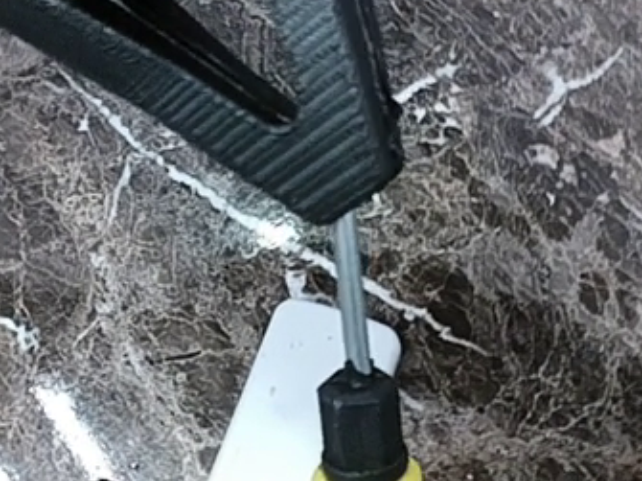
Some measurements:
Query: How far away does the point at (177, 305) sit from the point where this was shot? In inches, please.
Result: The camera is 11.5 in from the point at (177, 305).
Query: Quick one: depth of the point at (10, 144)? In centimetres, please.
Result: The camera is 34.2 cm from the point at (10, 144).
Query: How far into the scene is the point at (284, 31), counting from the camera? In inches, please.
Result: I'd estimate 3.2 in.
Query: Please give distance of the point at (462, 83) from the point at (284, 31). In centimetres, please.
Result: They're about 25.3 cm apart.
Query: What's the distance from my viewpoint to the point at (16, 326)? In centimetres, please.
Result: Around 29.9 cm.
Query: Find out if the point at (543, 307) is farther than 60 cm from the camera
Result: No
